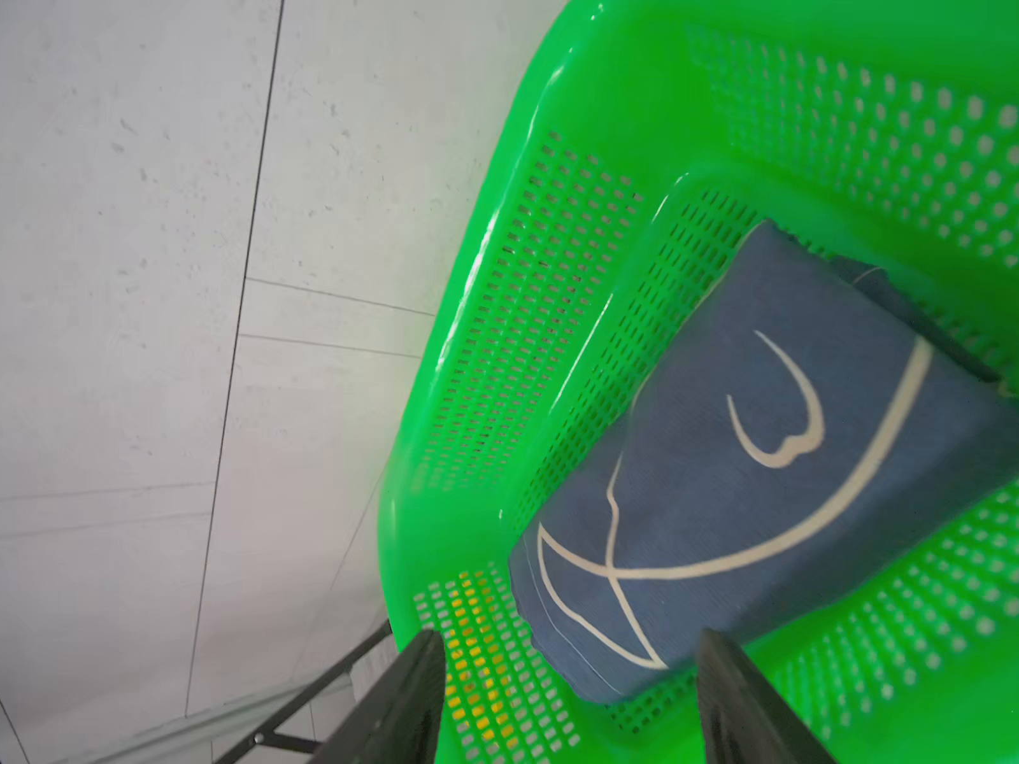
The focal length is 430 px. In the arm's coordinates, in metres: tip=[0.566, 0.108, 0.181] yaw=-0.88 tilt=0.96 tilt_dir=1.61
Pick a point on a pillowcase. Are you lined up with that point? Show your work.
Pillowcase: at (769, 477)
Spot straight below the gripper: (782, 551)
Gap right in the picture ≈ -0.003 m
Gap up in the picture ≈ 0.027 m
Picture right, in the arm's axes = (cos(yaw), sin(yaw)) = (cos(-0.88), sin(-0.88)) = (0.637, -0.771)
Picture up, in the arm's axes = (-sin(yaw), cos(yaw)) = (0.771, 0.637)
Move = gap right · picture right + gap up · picture up = -0.003 · (0.637, -0.771) + 0.027 · (0.771, 0.637) = (0.019, 0.020) m
Goal = tip + move = (0.566, 0.108) + (0.019, 0.020) = (0.585, 0.128) m
Distance to move = √(0.019² + 0.020²) = 0.028 m
Lined up (within 0.02 m)? 0.028 ≥ 0.02, so no
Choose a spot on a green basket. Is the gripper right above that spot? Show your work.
Green basket: at (837, 100)
Spot straight below the gripper: (782, 551)
Gap right in the picture ≈ 0.028 m
Gap up in the picture ≈ 0.147 m
Picture right, in the arm's axes = (cos(yaw), sin(yaw)) = (cos(-0.88), sin(-0.88)) = (0.637, -0.771)
Picture up, in the arm's axes = (-sin(yaw), cos(yaw)) = (0.771, 0.637)
Move = gap right · picture right + gap up · picture up = 0.028 · (0.637, -0.771) + 0.147 · (0.771, 0.637) = (0.131, 0.072) m
Goal = tip + move = (0.566, 0.108) + (0.131, 0.072) = (0.697, 0.180) m
Distance to move = √(0.131² + 0.072²) = 0.149 m
Lined up (within 0.02 m)? 0.149 ≥ 0.02, so no
